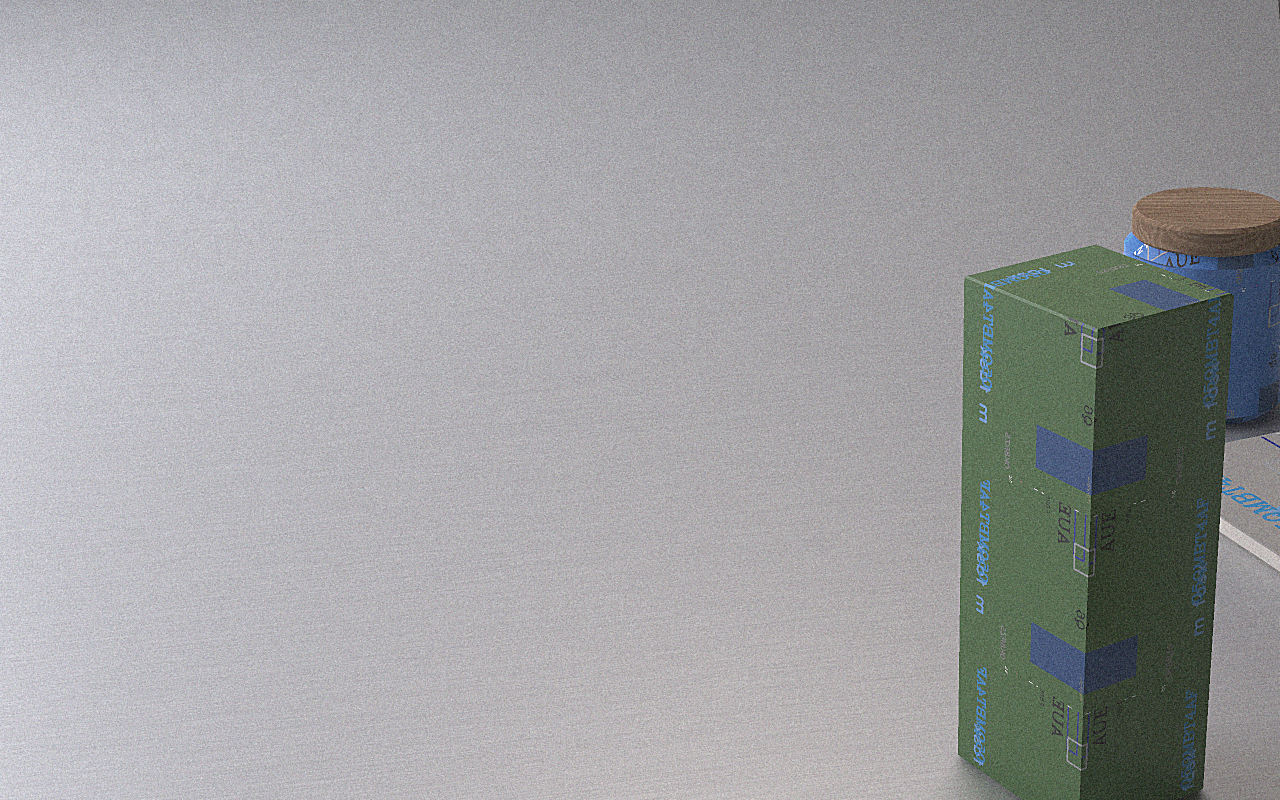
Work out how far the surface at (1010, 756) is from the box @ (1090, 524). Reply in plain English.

The distance is about 11.8 cm.

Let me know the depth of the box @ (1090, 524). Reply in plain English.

Depth: 73.7 cm.

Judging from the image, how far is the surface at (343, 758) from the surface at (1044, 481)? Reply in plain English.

It's about 30.4 cm.

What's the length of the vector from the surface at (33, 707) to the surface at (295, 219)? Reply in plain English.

Looks like 70.4 cm.

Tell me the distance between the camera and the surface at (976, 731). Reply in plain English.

Close to 82.7 cm.

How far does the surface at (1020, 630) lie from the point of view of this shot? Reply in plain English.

Roughly 78.7 cm.

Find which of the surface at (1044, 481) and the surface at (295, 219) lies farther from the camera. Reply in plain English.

It's the surface at (295, 219).

